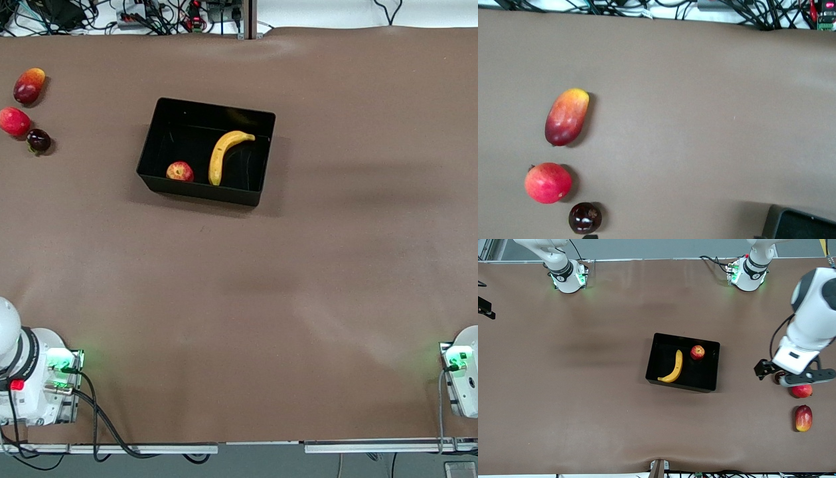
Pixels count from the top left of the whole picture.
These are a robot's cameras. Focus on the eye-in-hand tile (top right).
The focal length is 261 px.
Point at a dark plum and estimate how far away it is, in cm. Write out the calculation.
Location: (583, 217)
Opposite edges: (573, 207), (596, 230)
Span in pixels = √((596 − 573)² + (230 − 207)²) = 33 px
Real span ≈ 6.1 cm
Depth = focal length × real span ÷ span in pixels = 261 × 6.1 ÷ 33 = 48.2 cm
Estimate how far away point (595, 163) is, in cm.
53.6
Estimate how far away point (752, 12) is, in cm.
51.3
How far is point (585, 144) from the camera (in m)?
0.54
